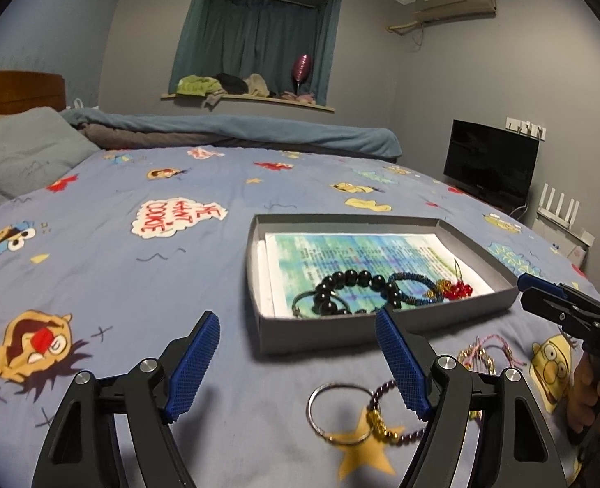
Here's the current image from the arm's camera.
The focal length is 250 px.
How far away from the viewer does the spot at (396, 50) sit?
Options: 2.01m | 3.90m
2.01m

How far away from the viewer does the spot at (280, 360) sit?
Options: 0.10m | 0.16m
0.16m

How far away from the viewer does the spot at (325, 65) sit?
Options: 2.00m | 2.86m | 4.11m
2.00m

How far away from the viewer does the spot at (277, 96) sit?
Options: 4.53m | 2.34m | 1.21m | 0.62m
2.34m

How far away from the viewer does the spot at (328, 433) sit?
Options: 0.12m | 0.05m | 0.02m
0.12m

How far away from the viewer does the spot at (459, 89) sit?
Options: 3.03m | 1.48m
1.48m

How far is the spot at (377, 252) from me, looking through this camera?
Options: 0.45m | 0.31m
0.31m

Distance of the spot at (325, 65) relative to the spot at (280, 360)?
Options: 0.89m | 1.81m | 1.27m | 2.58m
2.58m

